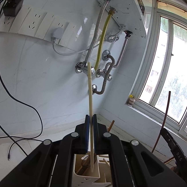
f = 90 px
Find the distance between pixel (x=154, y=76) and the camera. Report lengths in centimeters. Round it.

about 56 centimeters

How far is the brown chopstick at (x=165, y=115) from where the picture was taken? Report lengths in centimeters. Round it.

about 17 centimeters

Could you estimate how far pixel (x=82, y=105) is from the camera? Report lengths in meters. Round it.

about 0.50 meters

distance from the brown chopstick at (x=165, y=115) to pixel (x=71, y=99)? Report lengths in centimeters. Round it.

about 38 centimeters

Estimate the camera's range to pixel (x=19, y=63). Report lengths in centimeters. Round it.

about 18 centimeters

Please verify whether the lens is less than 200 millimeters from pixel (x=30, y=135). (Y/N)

N

